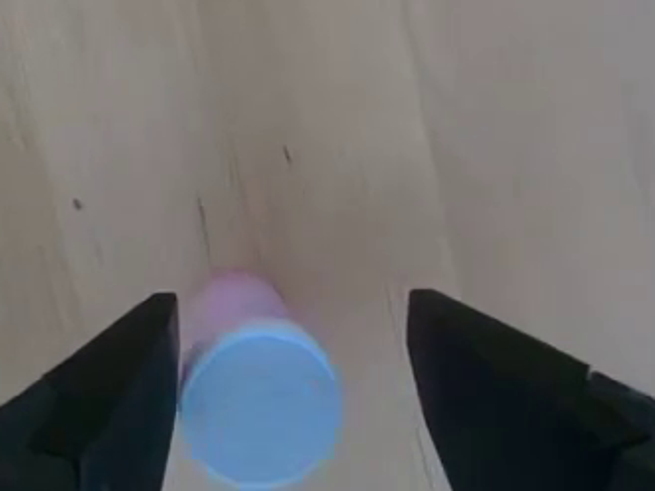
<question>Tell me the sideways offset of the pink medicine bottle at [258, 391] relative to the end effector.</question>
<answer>left: 0.7 centimetres</answer>
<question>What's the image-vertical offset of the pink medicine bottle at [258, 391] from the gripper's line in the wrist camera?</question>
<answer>down: 0.8 centimetres</answer>
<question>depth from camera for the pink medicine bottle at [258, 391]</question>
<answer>roughly 10.2 centimetres</answer>
